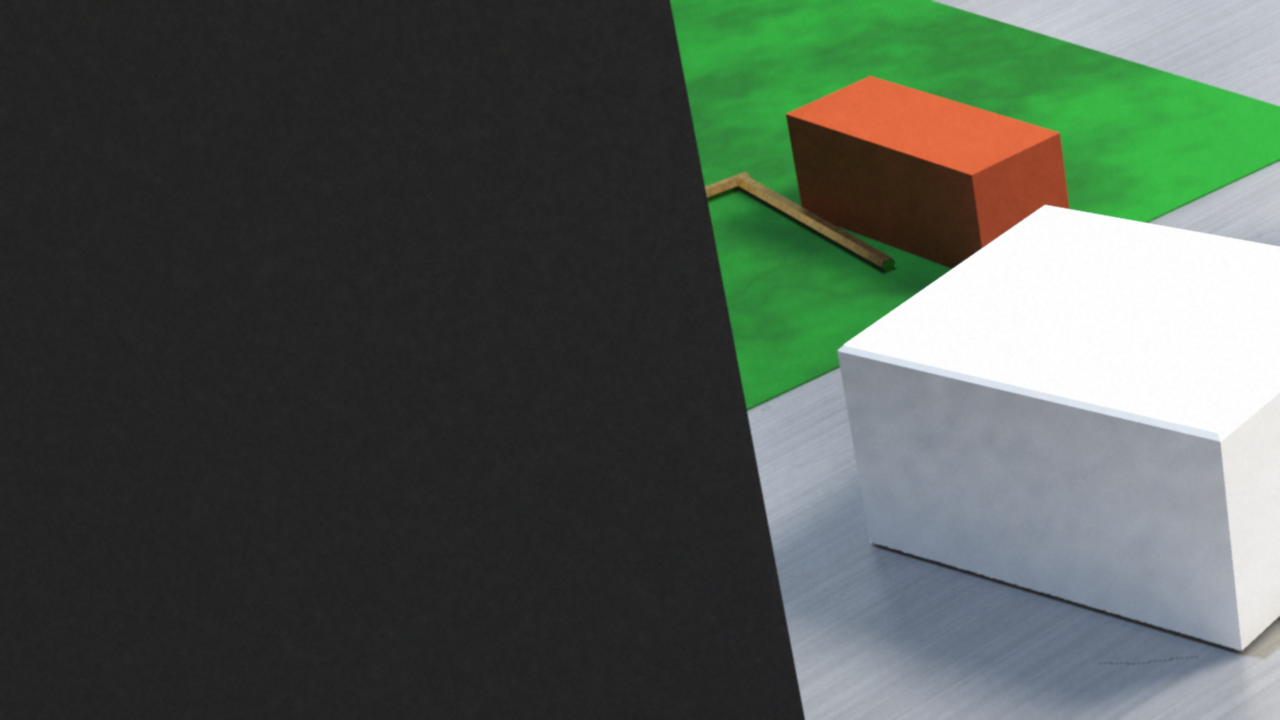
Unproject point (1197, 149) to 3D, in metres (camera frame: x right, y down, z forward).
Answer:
(0.111, -0.042, 0.553)

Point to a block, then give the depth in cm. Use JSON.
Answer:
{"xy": [922, 169], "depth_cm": 52.0}

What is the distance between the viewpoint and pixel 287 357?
0.821ft

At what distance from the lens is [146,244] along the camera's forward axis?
23.8 centimetres

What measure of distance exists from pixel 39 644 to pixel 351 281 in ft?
0.140

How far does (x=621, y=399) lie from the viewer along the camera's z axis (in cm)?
27.6

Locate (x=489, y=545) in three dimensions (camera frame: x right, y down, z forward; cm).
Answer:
(-1.5, 1.8, 27.0)

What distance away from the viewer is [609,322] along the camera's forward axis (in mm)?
272

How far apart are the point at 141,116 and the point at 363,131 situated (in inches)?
0.88

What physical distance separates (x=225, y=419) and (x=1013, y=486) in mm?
189

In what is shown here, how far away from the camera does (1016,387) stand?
403mm

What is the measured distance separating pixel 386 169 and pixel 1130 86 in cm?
36.3

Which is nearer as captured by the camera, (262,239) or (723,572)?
(262,239)

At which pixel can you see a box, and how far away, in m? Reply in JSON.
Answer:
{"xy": [1086, 421], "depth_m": 0.396}

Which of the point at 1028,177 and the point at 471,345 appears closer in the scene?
the point at 471,345

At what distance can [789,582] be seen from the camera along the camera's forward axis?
43.6cm

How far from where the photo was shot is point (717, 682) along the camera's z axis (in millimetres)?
294

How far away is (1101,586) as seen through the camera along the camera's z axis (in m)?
0.409

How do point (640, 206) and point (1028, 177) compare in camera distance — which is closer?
point (640, 206)
